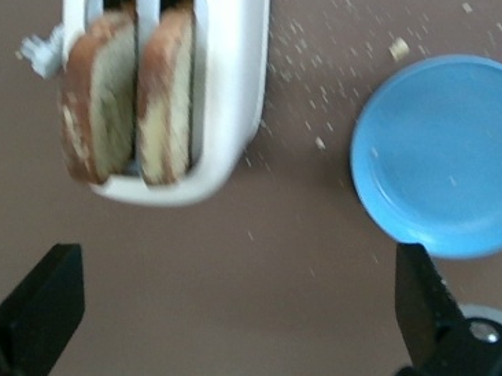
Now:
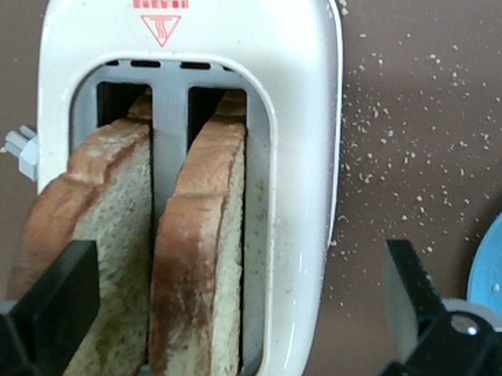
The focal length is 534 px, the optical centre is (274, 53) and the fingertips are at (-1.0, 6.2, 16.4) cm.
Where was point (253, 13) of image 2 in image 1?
out of view
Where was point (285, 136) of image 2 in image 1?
[217, 18]
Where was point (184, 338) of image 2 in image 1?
[155, 98]
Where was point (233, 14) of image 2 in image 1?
out of view
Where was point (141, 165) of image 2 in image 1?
[130, 36]
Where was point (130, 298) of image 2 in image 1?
[122, 112]
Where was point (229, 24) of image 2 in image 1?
out of view
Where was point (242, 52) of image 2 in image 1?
out of view
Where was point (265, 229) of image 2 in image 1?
[205, 76]
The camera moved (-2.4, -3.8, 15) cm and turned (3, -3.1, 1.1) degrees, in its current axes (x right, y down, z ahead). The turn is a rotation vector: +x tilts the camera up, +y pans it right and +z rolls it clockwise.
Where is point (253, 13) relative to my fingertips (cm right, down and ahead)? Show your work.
In image 1: out of view, so can't triangulate
Estimated depth ≈ 21.5 cm
Right of the camera = (x − centre x) × depth / focal length = (253 − 274) × 21.5 / 534 = -0.8 cm
Down from the camera = (y − centre y) × depth / focal length = (13 − 53) × 21.5 / 534 = -1.6 cm
From the fingertips = (right, down, depth) − fingertips = (-0.8, -1.6, 21.5) − (-1.0, 6.2, 16.4) = (0.2, -7.8, 5.1) cm
If I closed now, would that point be between the fingertips? no
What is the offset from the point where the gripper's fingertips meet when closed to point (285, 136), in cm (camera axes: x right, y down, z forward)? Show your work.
In image 1: (217, 18)
Lens distortion: small
With the camera's turn undone = (217, 18) rotated by (-3, 3.1, -1.1) degrees = (246, 47)
Disparity in y = 47 − 136 = -89 px
Pixels from centre = 47 − 53 = -6 px
Depth = (focal length × move down − pixels from centre × move ahead) / disparity = (534 × (-3.8) − (-6) × 15) / (-89) = (-2029.2 − (-90)) / (-89) = -1939.2 / (-89) = 21.8 cm
Right of the camera = (x − centre x) × depth / focal length = (285 − 274) × 21.8 / 534 = 0.4 cm
Down from the camera = (y − centre y) × depth / focal length = (136 − 53) × 21.8 / 534 = 3.4 cm
From the fingertips = (right, down, depth) − fingertips = (0.4, 3.4, 21.8) − (-1.0, 6.2, 16.4) = (1.4, -2.8, 5.4) cm
If I closed now, would that point be between the fingertips? no
